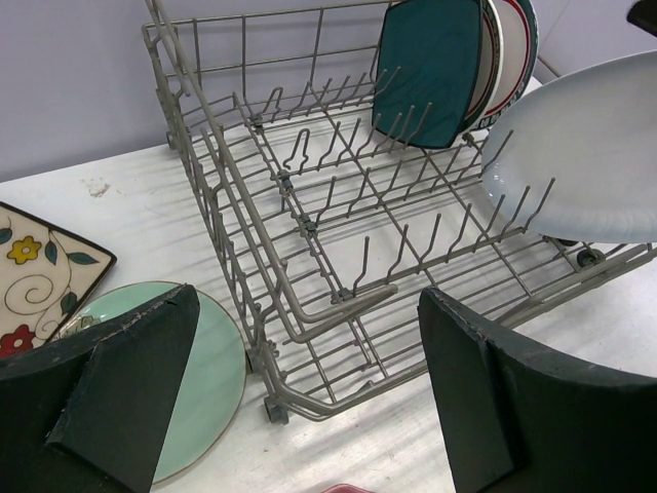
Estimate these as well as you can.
<question>Horizontally, is the gripper to the left or right of the cream floral plate seen at (51, 267) in the frame?</question>
<answer>right</answer>
<question>what's the camera-frame offset from the rack seen at (334, 220) to the cream floral plate seen at (51, 267) (left/right, up/down, forward/back)?</question>
<answer>319 mm to the left, 59 mm down, 92 mm back</answer>
